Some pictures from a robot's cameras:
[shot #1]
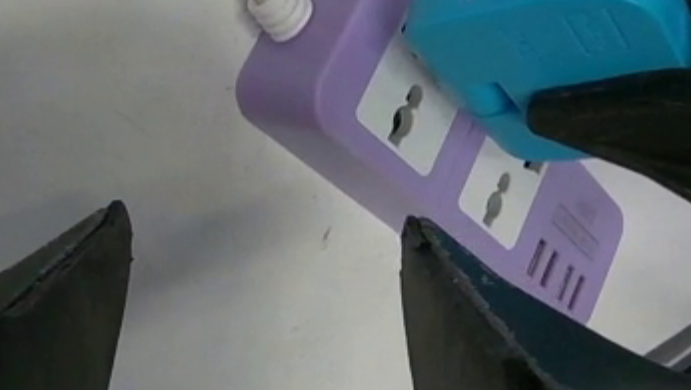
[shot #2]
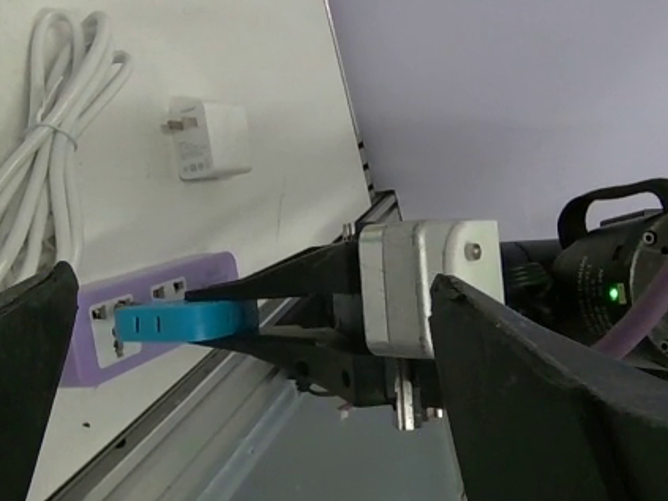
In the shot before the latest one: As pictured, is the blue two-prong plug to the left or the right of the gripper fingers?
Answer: right
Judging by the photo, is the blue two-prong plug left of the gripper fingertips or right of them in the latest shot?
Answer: left
